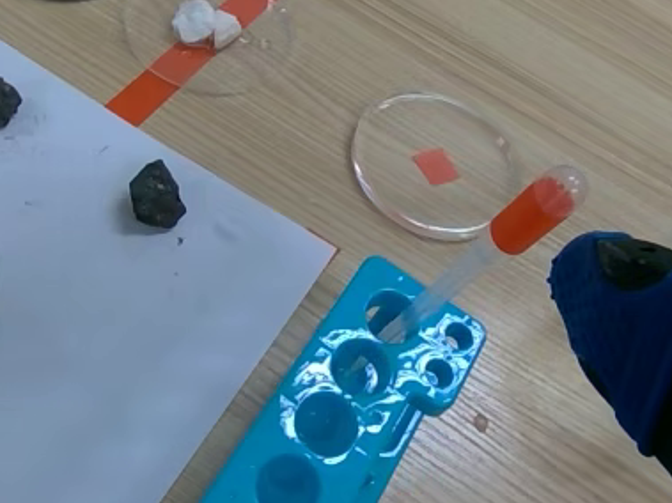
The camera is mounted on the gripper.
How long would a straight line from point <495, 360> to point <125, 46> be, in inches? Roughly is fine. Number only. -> 10
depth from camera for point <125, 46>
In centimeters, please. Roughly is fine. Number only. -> 36
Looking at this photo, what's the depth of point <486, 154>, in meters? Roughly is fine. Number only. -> 0.38
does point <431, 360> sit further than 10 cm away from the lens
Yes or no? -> Yes.
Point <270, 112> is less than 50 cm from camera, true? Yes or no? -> Yes.
